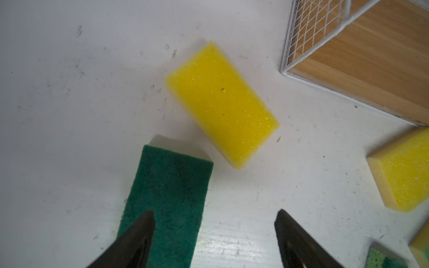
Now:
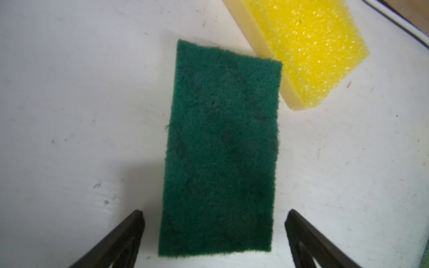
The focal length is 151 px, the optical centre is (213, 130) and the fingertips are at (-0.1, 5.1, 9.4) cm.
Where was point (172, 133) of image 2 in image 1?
[128, 204]
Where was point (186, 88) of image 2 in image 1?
[143, 175]
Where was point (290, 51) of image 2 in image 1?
[220, 134]
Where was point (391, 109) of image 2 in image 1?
[318, 152]
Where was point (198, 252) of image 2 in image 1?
out of view
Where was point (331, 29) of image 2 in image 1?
[248, 113]
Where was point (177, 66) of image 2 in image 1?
[140, 162]
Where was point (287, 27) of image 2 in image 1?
[216, 120]
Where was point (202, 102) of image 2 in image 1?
[152, 186]
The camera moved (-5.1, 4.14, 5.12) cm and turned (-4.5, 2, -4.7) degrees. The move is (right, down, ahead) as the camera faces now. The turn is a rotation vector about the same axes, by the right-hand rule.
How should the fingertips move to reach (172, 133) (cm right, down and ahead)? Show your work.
Same point in image 1: (128, 204)
Lens distortion: small, but non-square pixels can throw off triangulation
Depth by eye ~ 8.2 cm
Right of the camera = (x - centre x) * depth / focal length = (172 - 213) * 8.2 / 151 = -2.2 cm
Down from the camera = (y - centre y) * depth / focal length = (133 - 130) * 8.2 / 151 = 0.2 cm
Offset = (right, down, depth) - fingertips = (-2.2, 0.2, 8.2) - (-0.1, 5.1, 9.4) = (-2.1, -4.9, -1.2) cm
Between the fingers? no
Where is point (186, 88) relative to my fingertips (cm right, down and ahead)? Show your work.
Same point in image 1: (143, 175)
Lens distortion: small, but non-square pixels can throw off triangulation
Depth by eye ~ 8.5 cm
Right of the camera ~ -1.5 cm
Down from the camera ~ -2.2 cm
Offset = (right, down, depth) - fingertips = (-1.5, -2.2, 8.5) - (-0.1, 5.1, 9.4) = (-1.4, -7.3, -0.9) cm
Between the fingers? no
